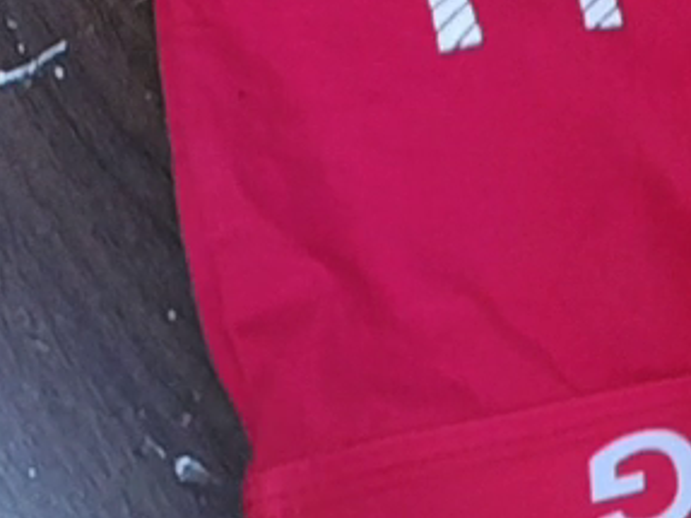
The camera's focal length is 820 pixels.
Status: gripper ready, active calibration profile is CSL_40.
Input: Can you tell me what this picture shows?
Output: A pinkish-red piece of fabric with white printing lies on a dark, wood-like surface that has some pale specks and marks on it.
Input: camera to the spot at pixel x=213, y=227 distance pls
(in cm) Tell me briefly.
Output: The camera is 14.0 cm from the spot at pixel x=213, y=227.
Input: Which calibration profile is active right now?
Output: The active calibration profile is CSL_40.
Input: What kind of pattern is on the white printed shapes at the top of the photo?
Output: Dark diagonal stripes
